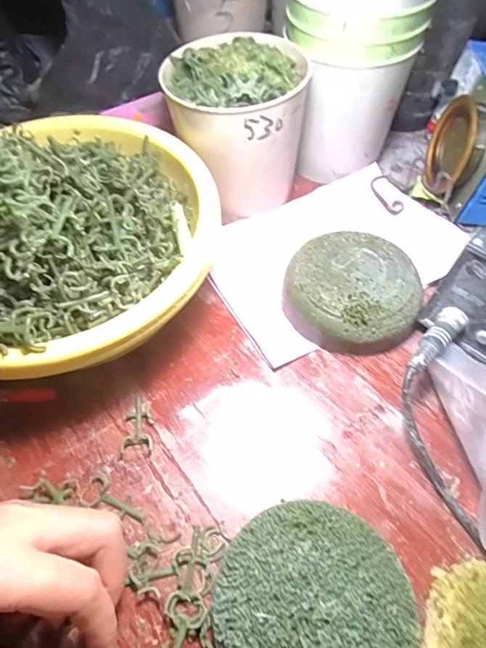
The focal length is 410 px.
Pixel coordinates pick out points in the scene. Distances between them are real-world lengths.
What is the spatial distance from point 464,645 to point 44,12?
58.6 cm

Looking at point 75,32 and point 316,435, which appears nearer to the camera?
point 316,435

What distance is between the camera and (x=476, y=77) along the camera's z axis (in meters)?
0.36

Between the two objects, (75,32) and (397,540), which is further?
(75,32)

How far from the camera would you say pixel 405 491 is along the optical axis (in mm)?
259

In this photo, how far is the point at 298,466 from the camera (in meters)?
0.27

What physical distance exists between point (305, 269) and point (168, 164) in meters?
0.14

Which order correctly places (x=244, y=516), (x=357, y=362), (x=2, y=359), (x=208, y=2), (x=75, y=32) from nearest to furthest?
(x=2, y=359), (x=244, y=516), (x=357, y=362), (x=75, y=32), (x=208, y=2)

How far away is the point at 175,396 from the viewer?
11.76 inches

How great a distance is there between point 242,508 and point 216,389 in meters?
0.08

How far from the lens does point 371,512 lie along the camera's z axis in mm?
254

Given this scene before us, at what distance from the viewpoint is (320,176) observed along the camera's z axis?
407mm

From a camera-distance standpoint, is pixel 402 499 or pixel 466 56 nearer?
pixel 402 499

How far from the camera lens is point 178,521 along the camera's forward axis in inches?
9.96

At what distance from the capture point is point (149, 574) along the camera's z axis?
23.5 centimetres

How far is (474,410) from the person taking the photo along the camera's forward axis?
0.28 metres

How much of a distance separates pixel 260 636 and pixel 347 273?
0.23 metres

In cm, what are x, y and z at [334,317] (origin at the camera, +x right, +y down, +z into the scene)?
(6.6, -0.4, 29.6)

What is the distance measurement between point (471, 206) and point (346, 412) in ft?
0.73

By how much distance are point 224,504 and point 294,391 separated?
92mm

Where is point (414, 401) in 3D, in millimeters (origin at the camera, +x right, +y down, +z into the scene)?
(122, 56, 290)

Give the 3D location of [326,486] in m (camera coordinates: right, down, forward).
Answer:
(0.054, 0.105, 0.261)

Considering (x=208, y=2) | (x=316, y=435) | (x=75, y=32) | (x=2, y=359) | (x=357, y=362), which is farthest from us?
(x=208, y=2)
